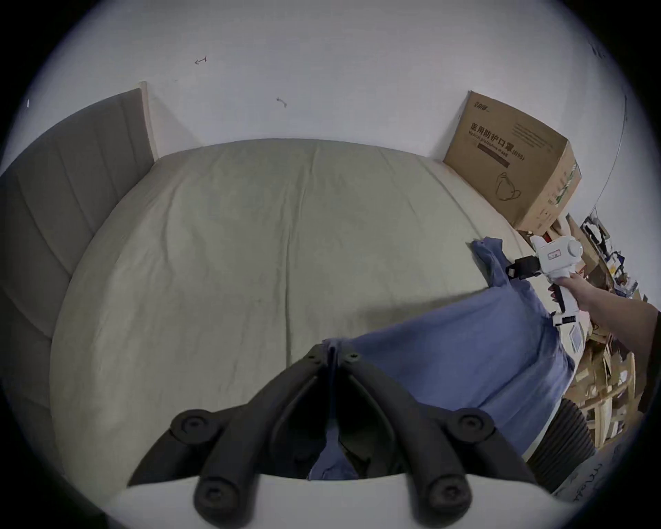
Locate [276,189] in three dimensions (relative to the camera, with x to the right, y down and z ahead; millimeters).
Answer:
(-125, -178, 424)

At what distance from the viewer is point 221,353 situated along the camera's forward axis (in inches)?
7.53

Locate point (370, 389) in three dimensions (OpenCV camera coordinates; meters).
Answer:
(0.015, 0.048, 0.066)

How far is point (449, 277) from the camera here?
0.325m

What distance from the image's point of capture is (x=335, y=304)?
0.847 ft

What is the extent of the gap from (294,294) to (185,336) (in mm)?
158

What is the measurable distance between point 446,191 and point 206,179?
777 millimetres

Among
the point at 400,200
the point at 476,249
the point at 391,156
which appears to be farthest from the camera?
the point at 391,156

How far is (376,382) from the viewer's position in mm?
69

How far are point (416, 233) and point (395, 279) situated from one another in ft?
0.495

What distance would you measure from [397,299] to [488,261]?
290 mm

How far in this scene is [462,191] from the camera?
65.8 centimetres

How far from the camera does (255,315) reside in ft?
0.757

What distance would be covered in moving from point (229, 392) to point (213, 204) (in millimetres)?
364

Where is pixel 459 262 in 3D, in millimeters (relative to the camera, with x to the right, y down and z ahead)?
(273, -7, 358)

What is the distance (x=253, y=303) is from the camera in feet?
0.790

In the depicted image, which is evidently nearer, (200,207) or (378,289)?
(378,289)

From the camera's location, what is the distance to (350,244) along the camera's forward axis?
0.337 metres

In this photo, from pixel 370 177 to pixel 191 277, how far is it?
1.701ft

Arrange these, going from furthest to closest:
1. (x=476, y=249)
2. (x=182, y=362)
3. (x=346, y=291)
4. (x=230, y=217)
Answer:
1. (x=476, y=249)
2. (x=230, y=217)
3. (x=346, y=291)
4. (x=182, y=362)

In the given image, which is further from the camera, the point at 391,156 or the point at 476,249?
the point at 391,156

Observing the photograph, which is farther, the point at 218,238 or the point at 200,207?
the point at 200,207

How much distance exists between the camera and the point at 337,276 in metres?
0.289
